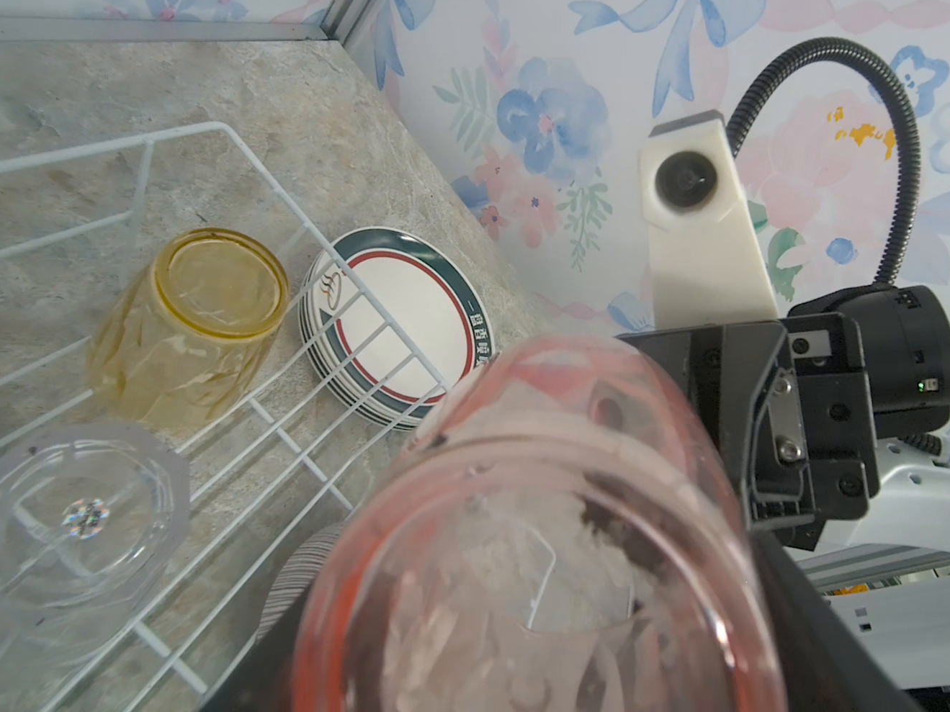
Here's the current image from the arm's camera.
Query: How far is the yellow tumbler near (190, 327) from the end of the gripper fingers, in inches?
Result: 8.6 inches
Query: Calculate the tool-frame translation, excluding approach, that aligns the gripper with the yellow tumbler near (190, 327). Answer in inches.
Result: 6.5 inches left, then 1.2 inches down
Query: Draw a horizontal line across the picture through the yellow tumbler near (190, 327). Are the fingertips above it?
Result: no
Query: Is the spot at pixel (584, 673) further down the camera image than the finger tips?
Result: yes
